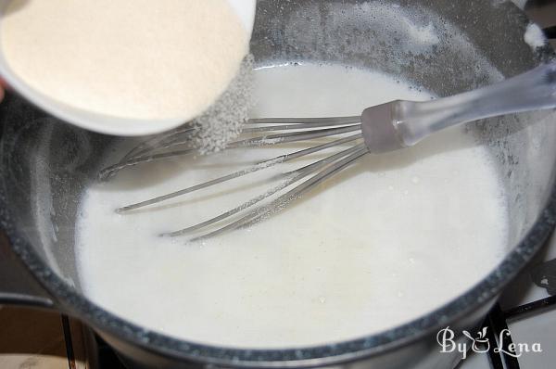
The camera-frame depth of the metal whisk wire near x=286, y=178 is 49.6 cm.
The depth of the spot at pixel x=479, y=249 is 46.8 cm.
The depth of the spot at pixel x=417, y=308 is 44.5 cm.
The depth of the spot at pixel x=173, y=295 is 45.9 cm.
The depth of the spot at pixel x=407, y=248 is 46.7 cm.
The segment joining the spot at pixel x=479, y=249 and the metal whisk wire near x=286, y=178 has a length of 9.8 cm.
